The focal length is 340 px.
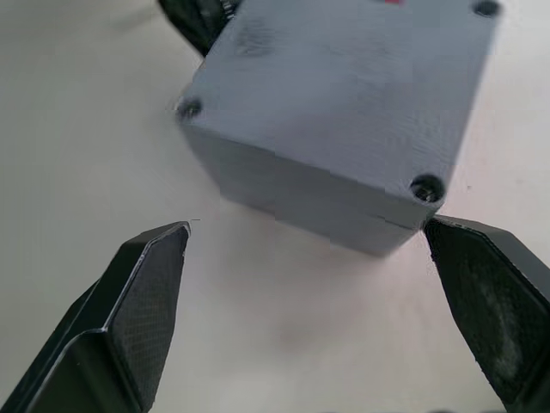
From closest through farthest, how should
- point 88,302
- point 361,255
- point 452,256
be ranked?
point 88,302 < point 452,256 < point 361,255

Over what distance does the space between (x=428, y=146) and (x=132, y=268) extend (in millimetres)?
78

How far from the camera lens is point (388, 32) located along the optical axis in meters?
0.10

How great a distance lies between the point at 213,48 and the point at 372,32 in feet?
0.17

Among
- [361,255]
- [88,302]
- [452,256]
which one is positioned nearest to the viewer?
[88,302]

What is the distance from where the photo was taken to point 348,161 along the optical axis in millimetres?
89

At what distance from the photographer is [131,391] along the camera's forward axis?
62 millimetres

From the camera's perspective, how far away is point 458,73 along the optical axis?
0.10 meters

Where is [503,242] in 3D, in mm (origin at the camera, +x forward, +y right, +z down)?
(71, 49, 8)

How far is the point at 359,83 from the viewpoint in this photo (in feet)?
0.32

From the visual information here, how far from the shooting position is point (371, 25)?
0.351ft

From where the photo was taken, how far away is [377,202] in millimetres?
93

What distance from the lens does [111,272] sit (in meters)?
0.07

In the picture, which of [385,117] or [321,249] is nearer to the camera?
[385,117]

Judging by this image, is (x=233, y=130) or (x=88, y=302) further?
(x=233, y=130)

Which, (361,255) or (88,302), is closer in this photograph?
(88,302)

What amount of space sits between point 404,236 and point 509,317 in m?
0.04

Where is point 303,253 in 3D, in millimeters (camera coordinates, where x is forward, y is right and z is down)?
(139, 12, 20)

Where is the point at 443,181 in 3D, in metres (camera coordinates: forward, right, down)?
(0.084, 0.042, -0.006)

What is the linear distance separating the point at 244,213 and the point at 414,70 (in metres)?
0.09

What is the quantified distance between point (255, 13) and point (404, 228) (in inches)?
3.42

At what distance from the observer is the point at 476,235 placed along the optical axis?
75 millimetres
